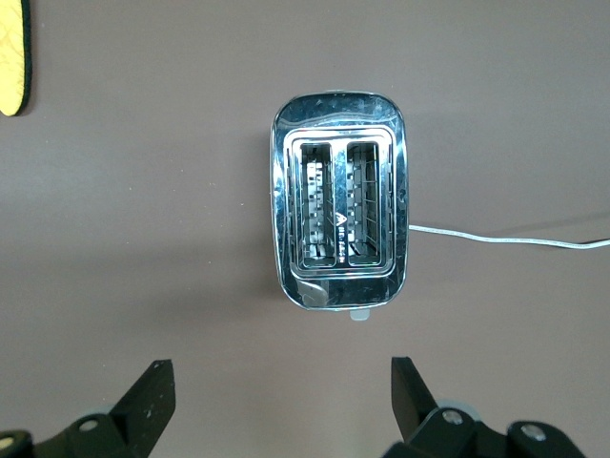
Operator: From this vantage point, how far off is the spot at 526,384? Give it in centimetres.
Robot: I'd estimate 63.3 centimetres.
Operator: From this vantage point, how far off is the spot at 347,315? Give it in centimetres.
Robot: I'd estimate 61.9 centimetres.
Operator: From this vantage point, how far off is the spot at 293,138? Give it in centimetres.
Robot: I'd estimate 40.6 centimetres.
Operator: From this vantage point, how far off is the spot at 535,319? Give it in centimetres.
Robot: I'd estimate 61.9 centimetres.
Operator: From this vantage point, how far off is the spot at 256,364? Give it in centimetres.
Robot: I'd estimate 62.8 centimetres.
Operator: From this vantage point, how far off is the spot at 444,219? Give it in centimetres.
Robot: I'd estimate 59.9 centimetres.
Operator: At what distance from the camera does the spot at 245,323 appear? Give it in centimetres.
Robot: Estimated at 62.0 centimetres.
Operator: Please give distance of the spot at 526,384 from the spot at 256,364. Give it in centimetres.
Robot: 46.8 centimetres
